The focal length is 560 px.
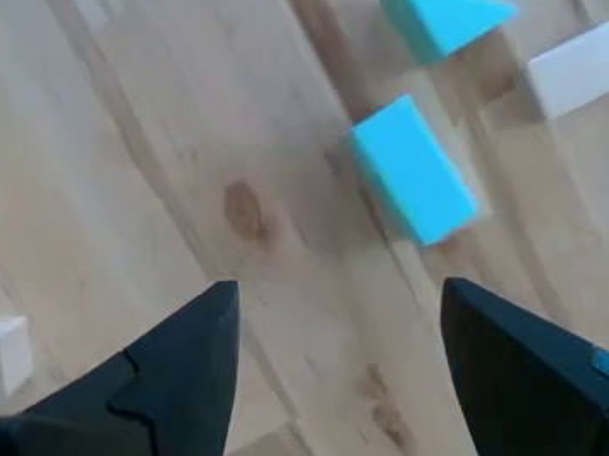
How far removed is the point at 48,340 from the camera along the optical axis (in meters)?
0.26

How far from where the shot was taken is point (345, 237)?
27.1 centimetres

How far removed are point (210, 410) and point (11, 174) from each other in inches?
8.40

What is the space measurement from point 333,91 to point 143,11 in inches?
3.78

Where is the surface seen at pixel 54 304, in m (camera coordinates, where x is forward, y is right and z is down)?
(0.259, -0.118, 0.036)

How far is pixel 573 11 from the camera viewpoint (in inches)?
10.77

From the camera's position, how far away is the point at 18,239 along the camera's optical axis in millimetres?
254

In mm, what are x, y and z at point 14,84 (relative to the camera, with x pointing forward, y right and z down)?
(248, -133, -66)

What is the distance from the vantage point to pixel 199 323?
8.5 cm

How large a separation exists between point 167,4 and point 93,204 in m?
0.10

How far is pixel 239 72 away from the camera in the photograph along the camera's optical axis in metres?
0.26

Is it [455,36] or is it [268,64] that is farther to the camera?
[268,64]

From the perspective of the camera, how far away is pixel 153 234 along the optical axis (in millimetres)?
261

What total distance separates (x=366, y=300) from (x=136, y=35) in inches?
6.57

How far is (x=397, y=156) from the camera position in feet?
0.78

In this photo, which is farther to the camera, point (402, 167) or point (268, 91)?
point (268, 91)

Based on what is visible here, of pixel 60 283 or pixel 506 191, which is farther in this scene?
pixel 506 191
